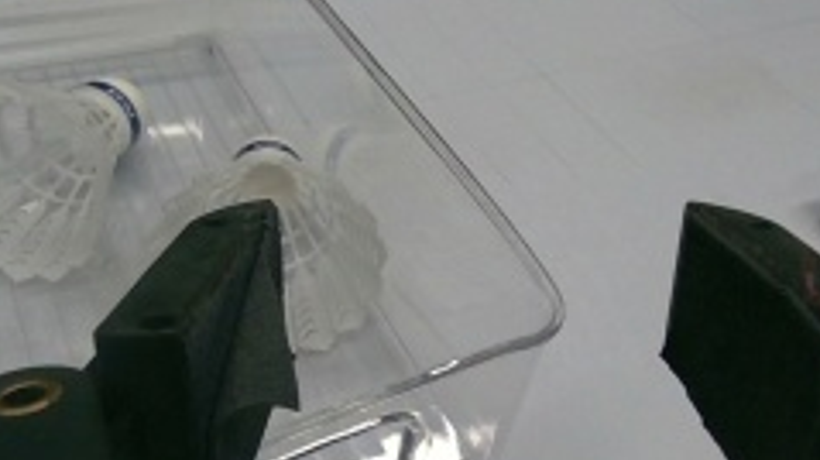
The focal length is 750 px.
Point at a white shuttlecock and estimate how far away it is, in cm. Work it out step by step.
Pixel: (1, 149)
Endpoints: (6, 276), (11, 83)
Apparent size = sqrt((11 - 6)**2 + (276 - 83)**2) = 193 px
Real size ~ 5.8 cm
Depth = focal length * real size / apparent size = 750 * 5.8 / 193 = 22.5 cm
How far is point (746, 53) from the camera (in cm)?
40.4
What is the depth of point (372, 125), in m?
0.214
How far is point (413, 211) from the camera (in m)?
0.205
